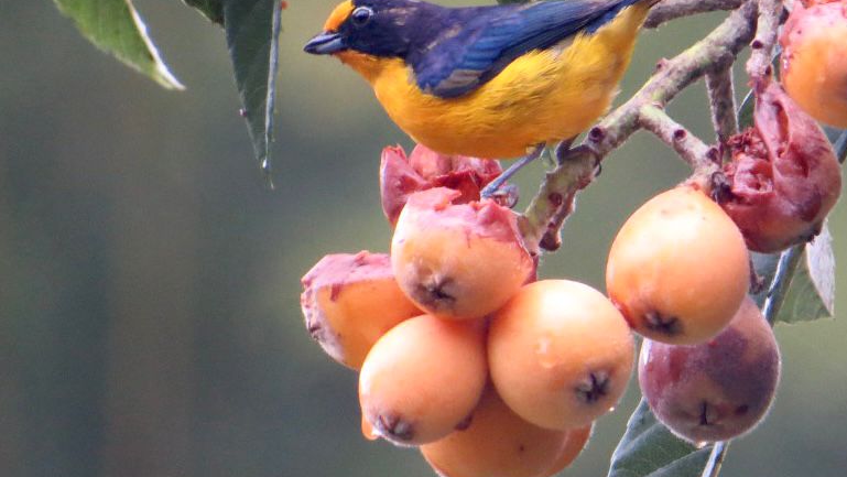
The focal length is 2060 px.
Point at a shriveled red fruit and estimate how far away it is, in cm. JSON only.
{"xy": [780, 174], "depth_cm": 53.2}
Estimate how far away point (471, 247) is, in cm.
52.9
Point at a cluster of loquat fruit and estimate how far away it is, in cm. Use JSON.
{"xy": [662, 279], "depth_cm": 51.8}
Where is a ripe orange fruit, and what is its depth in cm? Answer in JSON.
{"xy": [679, 268], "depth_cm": 51.6}
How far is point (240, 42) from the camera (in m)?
0.69
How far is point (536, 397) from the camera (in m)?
0.52
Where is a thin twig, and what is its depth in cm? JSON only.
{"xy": [631, 114], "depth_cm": 56.7}
